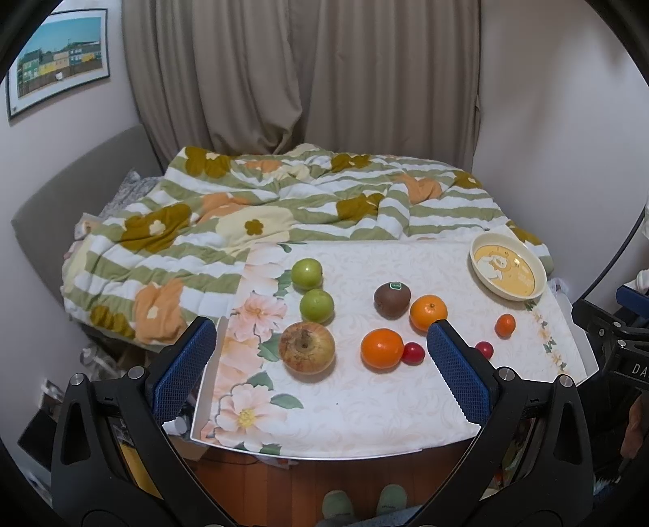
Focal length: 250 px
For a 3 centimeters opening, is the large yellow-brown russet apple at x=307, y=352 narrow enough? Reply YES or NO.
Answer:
NO
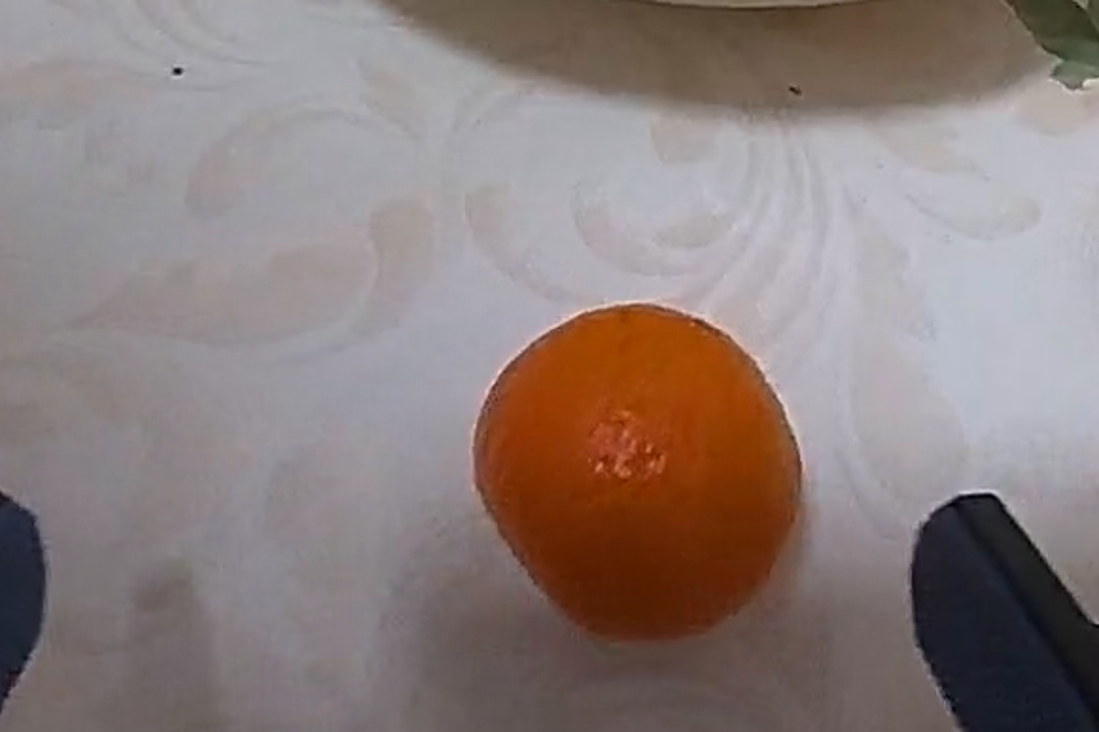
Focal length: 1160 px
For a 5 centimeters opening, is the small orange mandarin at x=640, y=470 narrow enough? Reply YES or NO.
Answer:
YES
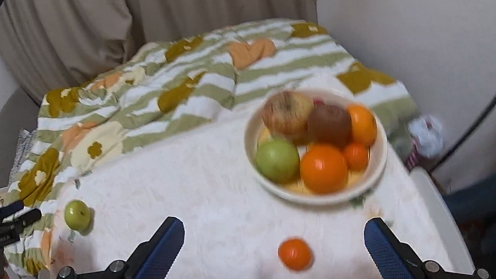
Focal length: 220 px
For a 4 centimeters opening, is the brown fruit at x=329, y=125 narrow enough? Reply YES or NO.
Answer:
NO
